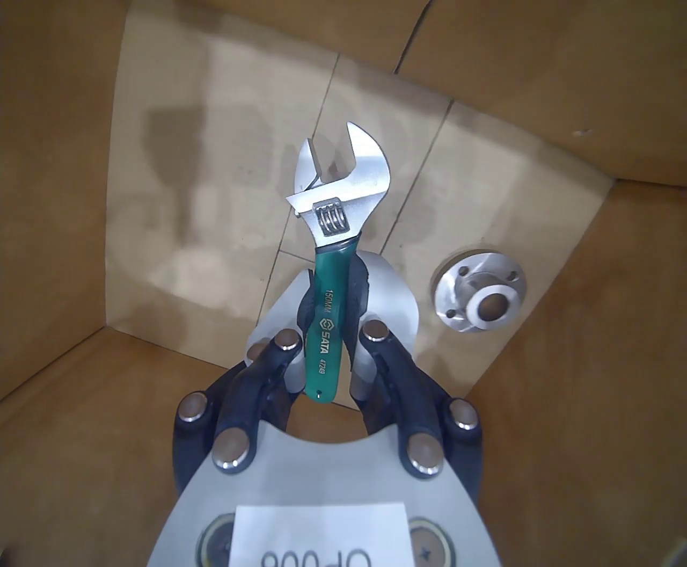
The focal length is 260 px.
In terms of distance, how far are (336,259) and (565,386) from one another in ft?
0.448

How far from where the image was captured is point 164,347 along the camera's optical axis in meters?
0.197

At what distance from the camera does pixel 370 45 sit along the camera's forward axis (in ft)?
0.324

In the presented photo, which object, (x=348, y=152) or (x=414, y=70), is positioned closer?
(x=414, y=70)

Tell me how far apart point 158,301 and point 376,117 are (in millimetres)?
185

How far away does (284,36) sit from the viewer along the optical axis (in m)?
0.117

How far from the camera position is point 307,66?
12.3 centimetres

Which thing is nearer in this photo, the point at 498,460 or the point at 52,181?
the point at 52,181

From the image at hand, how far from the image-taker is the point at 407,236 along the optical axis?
150mm

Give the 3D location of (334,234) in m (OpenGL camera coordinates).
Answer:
(0.000, 0.017, -0.115)

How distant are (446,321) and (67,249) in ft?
0.776

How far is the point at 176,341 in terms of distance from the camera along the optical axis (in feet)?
0.632

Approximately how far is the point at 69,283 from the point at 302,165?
6.55 inches

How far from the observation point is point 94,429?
0.138 metres

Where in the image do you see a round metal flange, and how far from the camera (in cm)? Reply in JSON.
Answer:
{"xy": [481, 298], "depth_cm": 15.0}

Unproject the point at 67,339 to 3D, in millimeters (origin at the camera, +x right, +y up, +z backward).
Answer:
(-180, -46, -164)

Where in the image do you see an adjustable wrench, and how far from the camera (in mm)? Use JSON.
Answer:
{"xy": [335, 215], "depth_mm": 113}

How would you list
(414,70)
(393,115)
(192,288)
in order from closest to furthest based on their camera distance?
(414,70), (393,115), (192,288)

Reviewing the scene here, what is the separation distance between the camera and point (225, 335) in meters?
0.187
